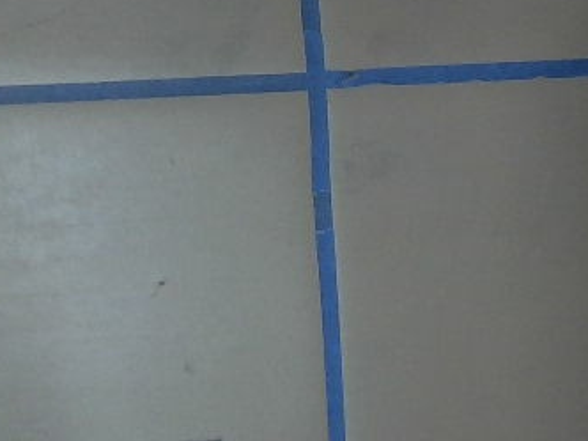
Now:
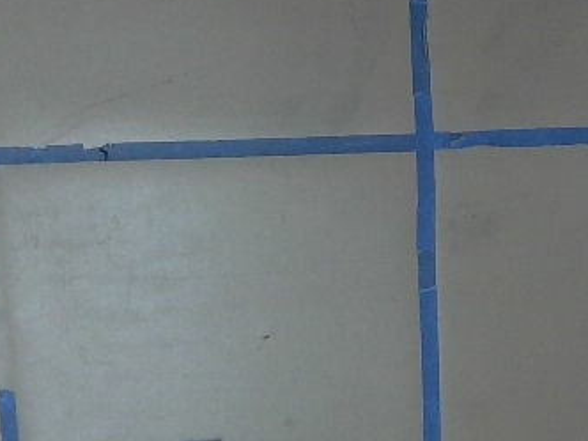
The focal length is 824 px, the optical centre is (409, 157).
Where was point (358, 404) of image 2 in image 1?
[258, 348]
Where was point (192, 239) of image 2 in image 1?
[79, 186]
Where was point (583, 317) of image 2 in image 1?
[481, 255]
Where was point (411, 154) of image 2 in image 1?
[303, 94]
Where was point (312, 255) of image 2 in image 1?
[205, 199]
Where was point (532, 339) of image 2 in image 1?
[430, 278]
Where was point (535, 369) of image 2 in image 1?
[435, 307]
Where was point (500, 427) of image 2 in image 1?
[401, 366]
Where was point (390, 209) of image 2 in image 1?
[283, 151]
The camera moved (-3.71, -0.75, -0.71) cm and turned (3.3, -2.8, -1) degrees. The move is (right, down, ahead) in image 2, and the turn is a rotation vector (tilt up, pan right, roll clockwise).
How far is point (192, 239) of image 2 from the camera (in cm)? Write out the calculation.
In image 1: (79, 186)
Lens distortion: small
Corrected for the turn = (79, 186) rotated by (-3.3, 2.8, 1) degrees = (123, 227)
Shift in x = 123 − 192 = -69 px
Pixels from centre = 123 − 409 = -286 px
Depth = (focal length × move right − pixels from centre × move ahead) ÷ shift = (824 × (-3.71) − (-286) × (-0.71)) ÷ (-69) = (-3057.04 − 203.06) ÷ (-69) = -3260.1 ÷ (-69) = 47.2 cm
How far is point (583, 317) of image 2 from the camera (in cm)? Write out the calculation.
In image 1: (481, 255)
Lens distortion: small
Corrected for the turn = (481, 255) rotated by (-3.3, 2.8, 1) degrees = (520, 306)
Shift in x = 520 − 583 = -63 px
Pixels from centre = 520 − 409 = 111 px
Depth = (focal length × move right − pixels from centre × move ahead) ÷ shift = (824 × (-3.71) − 111 × (-0.71)) ÷ (-63) = (-3057.04 − (-78.81)) ÷ (-63) = -2978.23 ÷ (-63) = 47.3 cm
